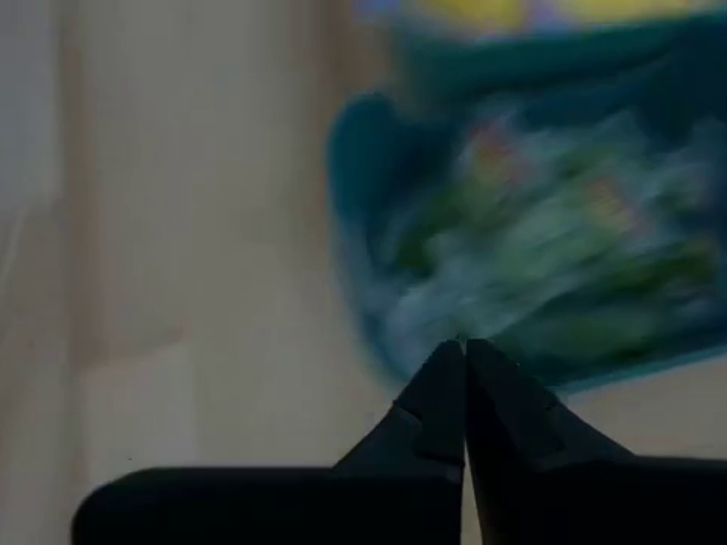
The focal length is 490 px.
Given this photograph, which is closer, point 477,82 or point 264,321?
point 477,82

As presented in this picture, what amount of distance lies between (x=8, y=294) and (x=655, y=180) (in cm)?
26.4

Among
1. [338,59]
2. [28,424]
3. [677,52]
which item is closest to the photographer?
[677,52]

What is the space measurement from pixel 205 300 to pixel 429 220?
0.10 m

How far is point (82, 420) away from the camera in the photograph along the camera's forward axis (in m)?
0.20

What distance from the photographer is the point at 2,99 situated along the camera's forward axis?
0.829 feet

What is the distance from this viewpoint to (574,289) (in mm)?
161

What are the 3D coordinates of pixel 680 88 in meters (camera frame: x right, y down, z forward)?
(0.116, -0.068, 0.171)

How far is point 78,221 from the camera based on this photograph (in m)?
0.23

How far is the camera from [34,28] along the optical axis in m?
0.27

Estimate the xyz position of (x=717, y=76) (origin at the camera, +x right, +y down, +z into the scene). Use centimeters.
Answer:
(12.8, -7.1, 16.7)

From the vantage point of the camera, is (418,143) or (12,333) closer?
(418,143)

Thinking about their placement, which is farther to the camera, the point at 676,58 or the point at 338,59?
the point at 338,59

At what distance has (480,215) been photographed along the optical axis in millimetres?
168

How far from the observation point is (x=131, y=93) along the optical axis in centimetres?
24.5

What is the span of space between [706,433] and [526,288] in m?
0.09

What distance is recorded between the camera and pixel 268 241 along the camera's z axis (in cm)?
21.2

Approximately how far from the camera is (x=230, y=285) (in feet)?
0.68

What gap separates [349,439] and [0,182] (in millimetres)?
198

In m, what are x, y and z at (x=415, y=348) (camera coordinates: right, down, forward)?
(0.017, 0.025, 0.161)

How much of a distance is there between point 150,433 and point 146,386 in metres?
0.02

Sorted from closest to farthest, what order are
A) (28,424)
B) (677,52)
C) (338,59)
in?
(677,52) < (28,424) < (338,59)

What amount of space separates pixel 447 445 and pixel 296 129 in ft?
0.63
